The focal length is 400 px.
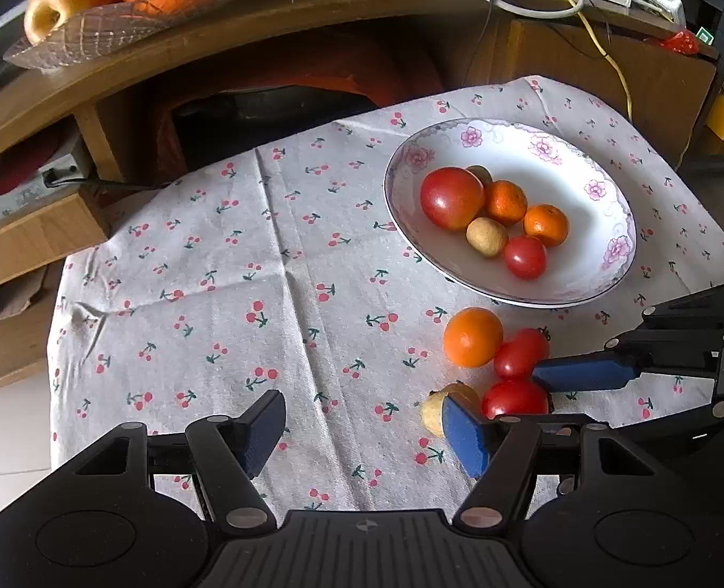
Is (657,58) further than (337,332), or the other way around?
(657,58)

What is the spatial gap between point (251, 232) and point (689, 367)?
28.2 cm

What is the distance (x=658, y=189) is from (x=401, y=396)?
0.326 m

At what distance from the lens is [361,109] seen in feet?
1.269

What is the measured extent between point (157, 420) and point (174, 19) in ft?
0.890

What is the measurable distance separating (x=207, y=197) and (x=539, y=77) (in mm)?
352

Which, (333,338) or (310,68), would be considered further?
(310,68)

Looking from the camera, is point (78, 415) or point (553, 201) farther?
point (553, 201)

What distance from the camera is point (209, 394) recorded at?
0.695 ft

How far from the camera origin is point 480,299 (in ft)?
0.802

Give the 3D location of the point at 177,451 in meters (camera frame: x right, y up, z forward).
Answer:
(-0.045, -0.037, 0.083)

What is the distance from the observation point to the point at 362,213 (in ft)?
0.946

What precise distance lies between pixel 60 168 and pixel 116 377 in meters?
0.206

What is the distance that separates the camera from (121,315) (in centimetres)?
24.2

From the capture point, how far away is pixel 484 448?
0.102 m

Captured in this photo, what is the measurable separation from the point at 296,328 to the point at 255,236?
0.085m

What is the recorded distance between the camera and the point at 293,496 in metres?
0.181

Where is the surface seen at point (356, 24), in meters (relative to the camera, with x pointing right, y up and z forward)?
(-0.007, 0.317, 0.389)

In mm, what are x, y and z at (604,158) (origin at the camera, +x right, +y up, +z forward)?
(236, 136, 321)

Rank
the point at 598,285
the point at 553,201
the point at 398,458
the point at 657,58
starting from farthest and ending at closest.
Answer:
the point at 657,58
the point at 553,201
the point at 598,285
the point at 398,458

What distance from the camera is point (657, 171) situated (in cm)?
30.9

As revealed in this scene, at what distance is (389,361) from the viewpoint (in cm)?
22.3

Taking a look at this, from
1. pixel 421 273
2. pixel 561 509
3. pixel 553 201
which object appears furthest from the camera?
pixel 553 201
